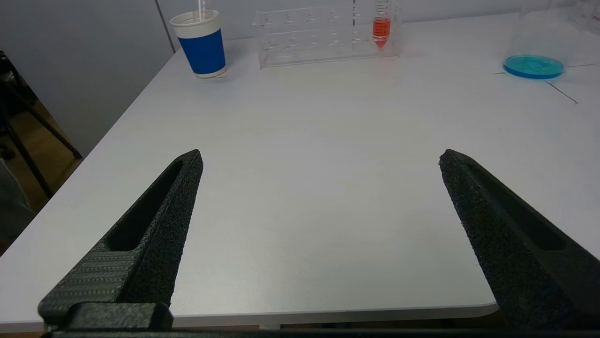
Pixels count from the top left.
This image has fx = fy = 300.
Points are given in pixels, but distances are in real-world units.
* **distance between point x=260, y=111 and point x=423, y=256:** 281 mm
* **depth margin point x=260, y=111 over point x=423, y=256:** 192 mm
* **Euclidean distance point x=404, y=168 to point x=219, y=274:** 200 mm
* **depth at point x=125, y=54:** 718 mm
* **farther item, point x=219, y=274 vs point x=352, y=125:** Point x=352, y=125
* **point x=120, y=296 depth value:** 64 mm
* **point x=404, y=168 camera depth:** 305 mm
